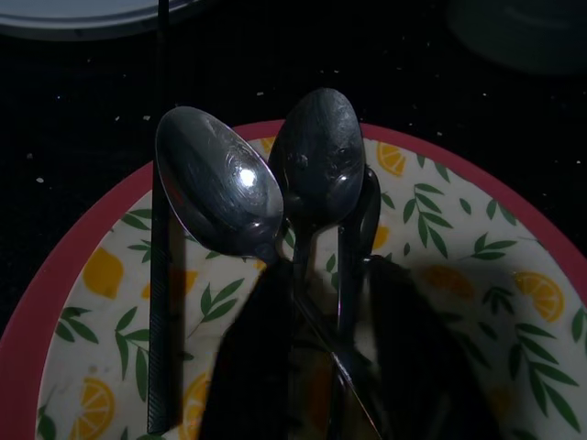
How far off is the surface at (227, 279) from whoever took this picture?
The surface at (227, 279) sits about 14.1 cm away.
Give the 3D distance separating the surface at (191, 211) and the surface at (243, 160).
Around 2.6 cm.
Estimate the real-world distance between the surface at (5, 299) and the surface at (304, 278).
Looks like 11.1 cm.
